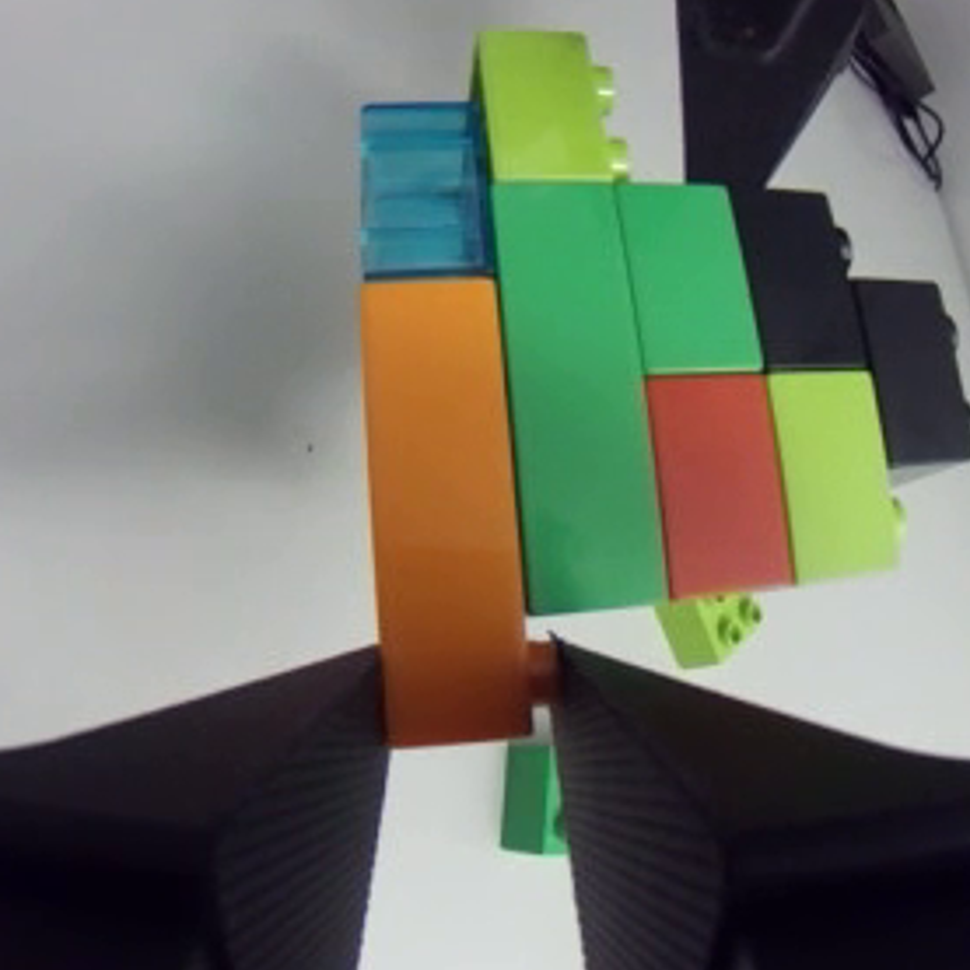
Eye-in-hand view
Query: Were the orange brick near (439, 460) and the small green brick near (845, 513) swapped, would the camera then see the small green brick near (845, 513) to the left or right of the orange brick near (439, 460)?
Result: left
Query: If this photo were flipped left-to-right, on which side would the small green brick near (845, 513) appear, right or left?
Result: left
